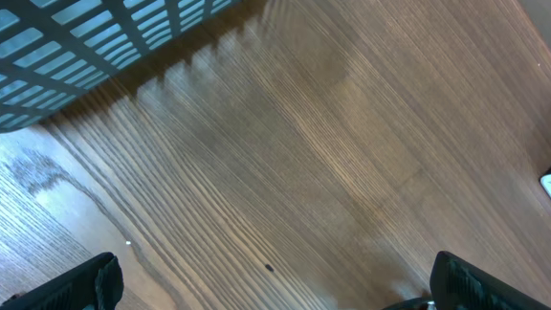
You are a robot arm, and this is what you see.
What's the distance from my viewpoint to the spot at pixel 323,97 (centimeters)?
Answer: 40 centimeters
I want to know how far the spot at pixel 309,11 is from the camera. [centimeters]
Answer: 40 centimeters
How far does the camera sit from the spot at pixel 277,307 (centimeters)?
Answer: 39 centimeters
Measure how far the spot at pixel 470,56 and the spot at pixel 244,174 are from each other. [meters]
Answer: 0.36 meters
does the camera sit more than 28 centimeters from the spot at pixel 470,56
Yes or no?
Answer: yes
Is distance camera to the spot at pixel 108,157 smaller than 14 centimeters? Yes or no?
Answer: no
